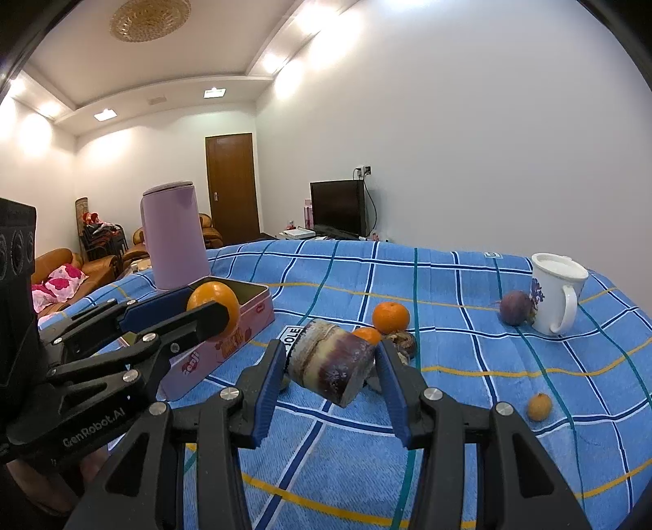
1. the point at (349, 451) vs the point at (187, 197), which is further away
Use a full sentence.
Of the point at (349, 451) and the point at (187, 197), the one sitting further away is the point at (187, 197).
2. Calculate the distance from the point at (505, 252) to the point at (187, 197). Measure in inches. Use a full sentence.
From the point at (505, 252) to the point at (187, 197) it is 53.6 inches.
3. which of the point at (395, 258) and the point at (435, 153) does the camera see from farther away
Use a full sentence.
Between the point at (395, 258) and the point at (435, 153), the greater distance from the camera belongs to the point at (435, 153).
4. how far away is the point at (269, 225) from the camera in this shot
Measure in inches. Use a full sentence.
The point at (269, 225) appears at a camera distance of 163.4 inches.
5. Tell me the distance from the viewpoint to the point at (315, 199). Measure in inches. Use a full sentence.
The distance between the camera and the point at (315, 199) comes out to 90.4 inches.
